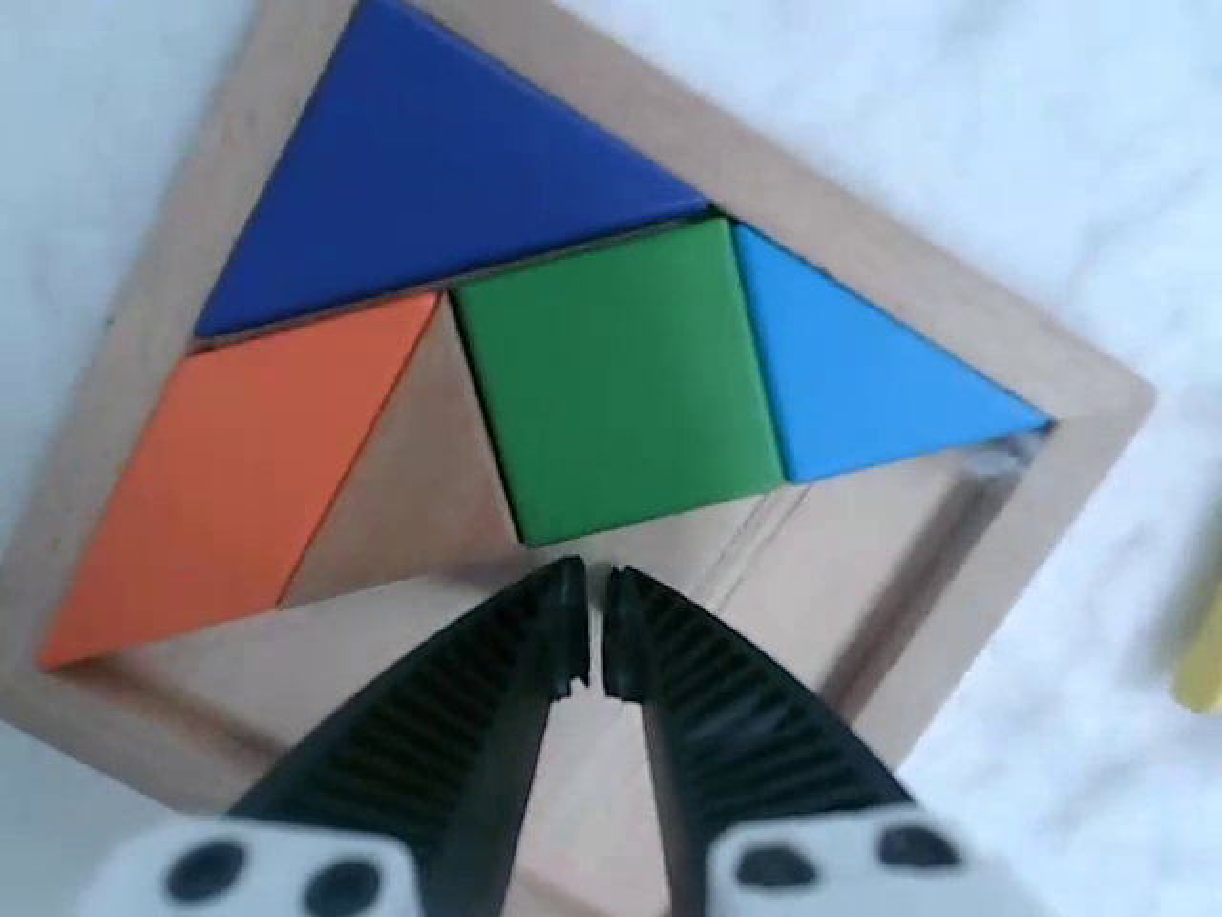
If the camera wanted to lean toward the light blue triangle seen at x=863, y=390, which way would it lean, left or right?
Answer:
Right.
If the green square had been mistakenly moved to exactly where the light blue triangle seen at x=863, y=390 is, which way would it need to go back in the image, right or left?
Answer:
Left.
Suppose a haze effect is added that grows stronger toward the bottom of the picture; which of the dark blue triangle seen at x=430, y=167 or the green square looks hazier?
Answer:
The green square.
